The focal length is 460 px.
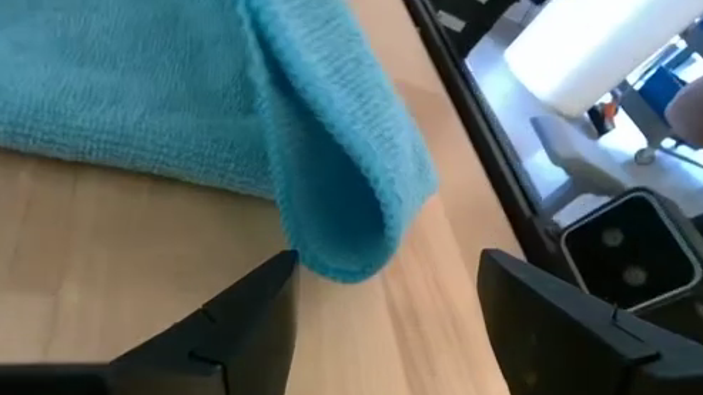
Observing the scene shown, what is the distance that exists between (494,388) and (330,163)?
10.1cm

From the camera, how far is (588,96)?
2.233 metres

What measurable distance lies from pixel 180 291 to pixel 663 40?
2498 mm

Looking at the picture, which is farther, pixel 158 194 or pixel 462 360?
pixel 462 360

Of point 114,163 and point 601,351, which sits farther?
point 114,163

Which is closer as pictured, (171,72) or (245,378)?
(245,378)

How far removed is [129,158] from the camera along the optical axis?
0.412 ft

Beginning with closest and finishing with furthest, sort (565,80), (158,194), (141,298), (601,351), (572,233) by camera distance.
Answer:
(601,351) → (141,298) → (158,194) → (572,233) → (565,80)

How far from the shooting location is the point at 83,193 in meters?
0.118

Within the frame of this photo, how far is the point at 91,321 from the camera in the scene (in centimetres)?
10.1

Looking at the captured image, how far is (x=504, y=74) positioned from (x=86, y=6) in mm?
2316

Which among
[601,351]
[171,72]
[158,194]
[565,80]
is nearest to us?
[601,351]

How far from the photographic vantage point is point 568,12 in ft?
6.839

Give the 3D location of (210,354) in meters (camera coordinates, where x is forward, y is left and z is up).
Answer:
(0.059, 0.018, -0.020)

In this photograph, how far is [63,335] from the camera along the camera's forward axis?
0.317ft

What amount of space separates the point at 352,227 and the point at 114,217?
2.46 inches

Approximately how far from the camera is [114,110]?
0.127 m

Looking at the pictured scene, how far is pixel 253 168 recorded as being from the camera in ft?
0.462

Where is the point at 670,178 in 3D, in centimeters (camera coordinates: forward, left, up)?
(228.9, -157.1, 9.1)

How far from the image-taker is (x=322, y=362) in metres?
0.128

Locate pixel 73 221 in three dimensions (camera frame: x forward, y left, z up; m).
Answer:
(0.112, 0.069, -0.006)

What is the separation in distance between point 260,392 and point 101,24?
0.447 feet

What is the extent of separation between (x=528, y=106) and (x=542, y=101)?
16.8 centimetres
